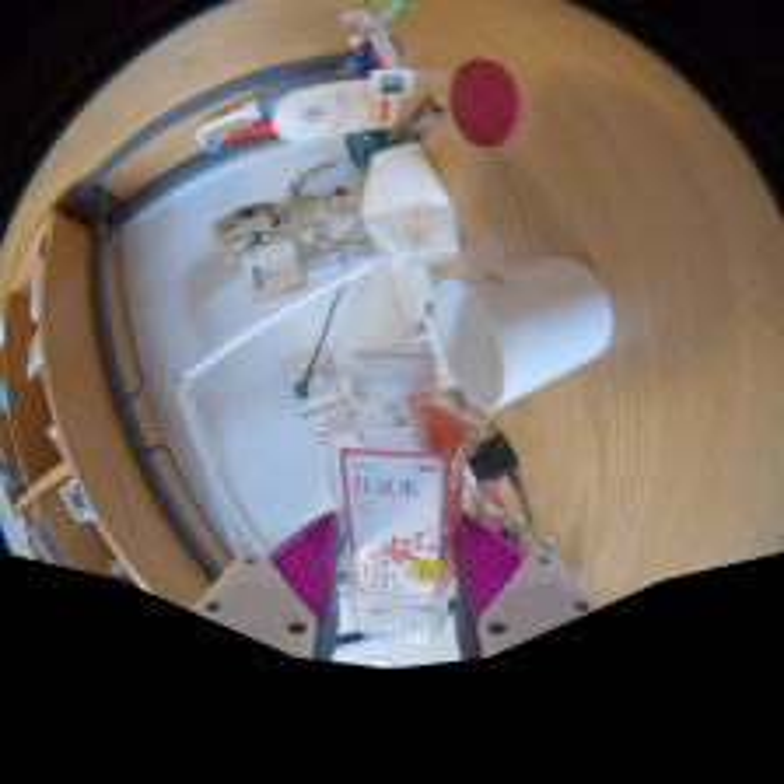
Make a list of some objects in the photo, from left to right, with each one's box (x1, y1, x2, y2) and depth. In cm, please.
1. beige mechanical model: [214, 158, 368, 304], 32.3 cm
2. small white box: [242, 238, 304, 304], 39.9 cm
3. white tissue box: [364, 144, 458, 273], 26.5 cm
4. white cup: [434, 256, 612, 413], 12.5 cm
5. black power adapter: [469, 434, 518, 483], 33.4 cm

